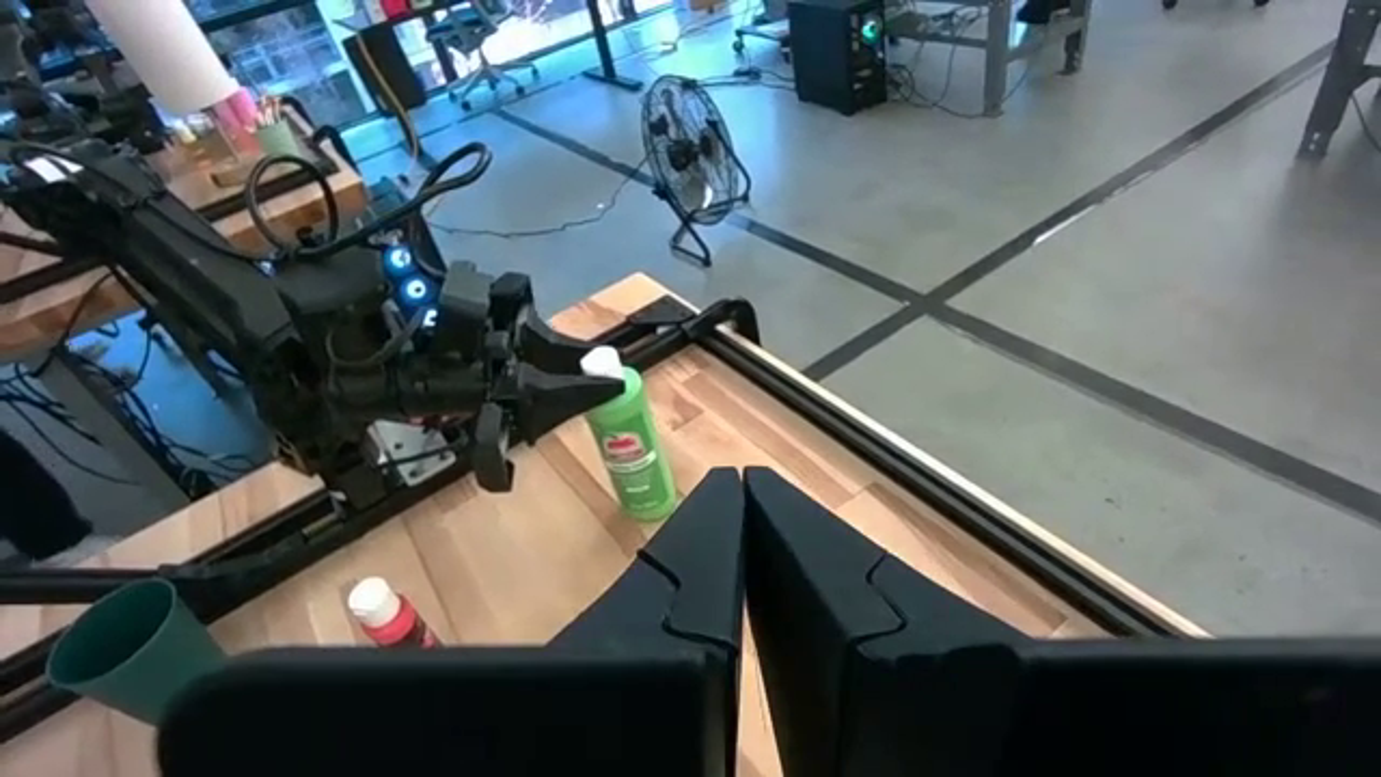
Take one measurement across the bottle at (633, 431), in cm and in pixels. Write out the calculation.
Real size: about 4.7 cm
Endpoints: (597, 443), (654, 425)
Size in the image = sqrt((654 - 597)^2 + (443 - 425)^2) = 60 px
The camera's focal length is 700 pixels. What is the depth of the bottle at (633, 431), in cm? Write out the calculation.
Distance = focal length * real size / size in the image = 700 * 4.7 / 60 = 54.8 cm
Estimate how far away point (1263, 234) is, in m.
2.10
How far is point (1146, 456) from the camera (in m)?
1.58
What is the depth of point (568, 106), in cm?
453.8
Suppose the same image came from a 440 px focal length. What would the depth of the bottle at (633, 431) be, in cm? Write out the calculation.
Distance = focal length * real size / size in the image = 440 * 4.7 / 60 = 34.5 cm
